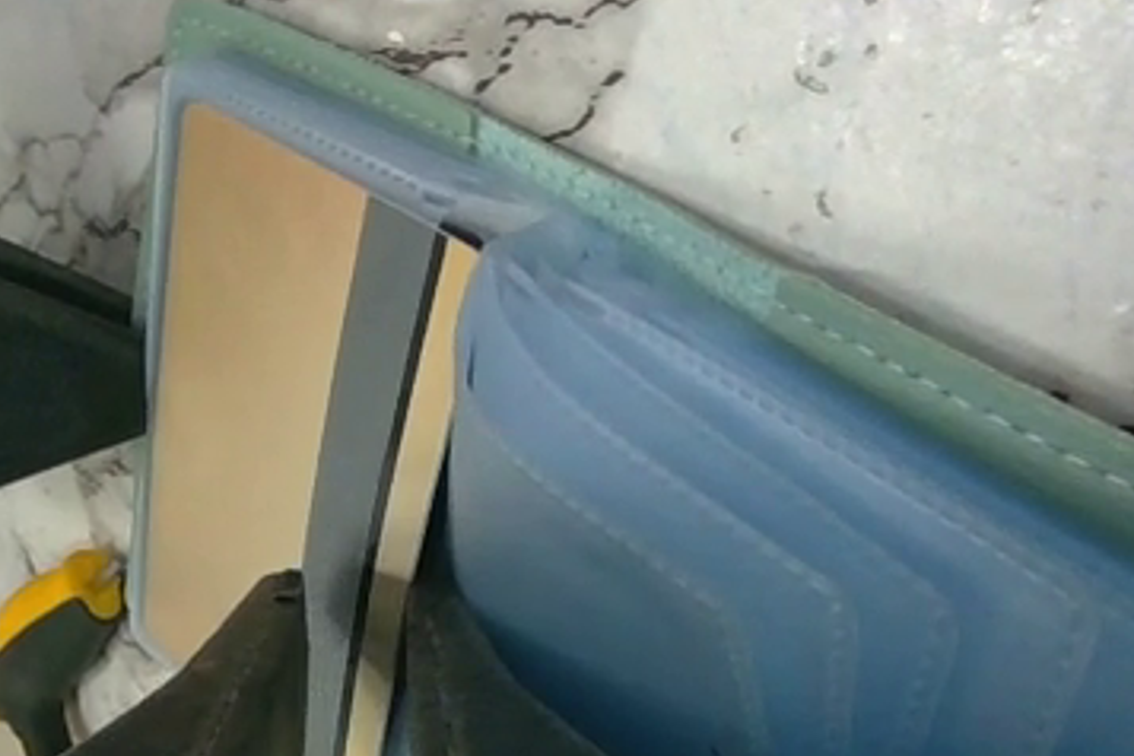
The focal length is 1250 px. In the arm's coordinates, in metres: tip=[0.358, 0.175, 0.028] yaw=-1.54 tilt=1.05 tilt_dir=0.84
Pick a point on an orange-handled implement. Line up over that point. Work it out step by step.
Orange-handled implement: pixel (52, 621)
Where the gripper would land: (359, 605)
Error right in the image ≈ -0.098 m
Error up in the image ≈ -0.031 m
Image right, in the arm's axes = (cos(yaw), sin(yaw)) = (cos(-1.54), sin(-1.54)) = (0.031, -1.000)
Image up, in the arm's axes = (-sin(yaw), cos(yaw)) = (1.000, 0.031)
Move = error right · image right + error up · image up = -0.098 · (0.031, -1.000) + (-0.031) · (1.000, 0.031) = (-0.034, 0.097) m
Goal = tip + move = (0.358, 0.175) + (-0.034, 0.097) = (0.324, 0.272) m
Length of the move = √((-0.034)² + 0.097²) = 0.103 m
Already lined up (within 0.02 m)? 0.103 ≥ 0.02, so no
